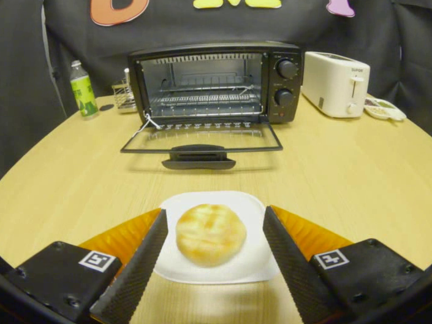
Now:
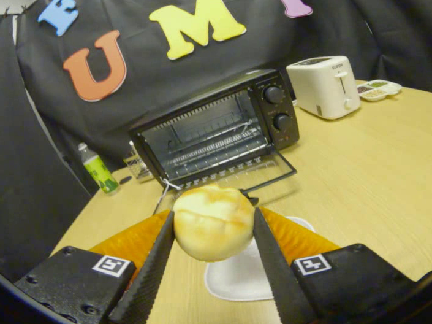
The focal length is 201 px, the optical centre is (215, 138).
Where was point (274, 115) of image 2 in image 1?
[279, 88]
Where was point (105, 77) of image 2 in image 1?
[124, 6]
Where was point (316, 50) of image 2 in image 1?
[341, 49]
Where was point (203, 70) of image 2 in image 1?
[222, 26]
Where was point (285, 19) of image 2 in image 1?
[323, 11]
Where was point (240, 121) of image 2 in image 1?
[241, 83]
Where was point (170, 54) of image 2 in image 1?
[196, 3]
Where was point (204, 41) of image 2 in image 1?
[235, 1]
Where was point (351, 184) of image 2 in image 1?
[325, 181]
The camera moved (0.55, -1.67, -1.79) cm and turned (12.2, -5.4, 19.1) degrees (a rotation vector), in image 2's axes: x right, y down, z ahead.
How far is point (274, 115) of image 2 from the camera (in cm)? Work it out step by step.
Same point in image 1: (279, 88)
Lens distortion: too large to triangulate
Depth by eye: about 38.7 cm
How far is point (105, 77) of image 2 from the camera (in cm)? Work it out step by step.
Same point in image 1: (124, 6)
Lens distortion: too large to triangulate
Depth by eye: about 72.7 cm
